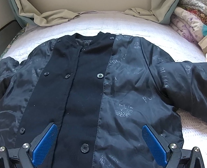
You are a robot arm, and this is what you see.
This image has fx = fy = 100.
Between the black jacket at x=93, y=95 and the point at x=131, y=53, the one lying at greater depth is the point at x=131, y=53.
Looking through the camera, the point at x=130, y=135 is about 13.1 centimeters away.
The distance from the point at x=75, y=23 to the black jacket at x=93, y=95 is 52.2 centimeters.
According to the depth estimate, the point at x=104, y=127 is 14.8 centimeters from the camera.
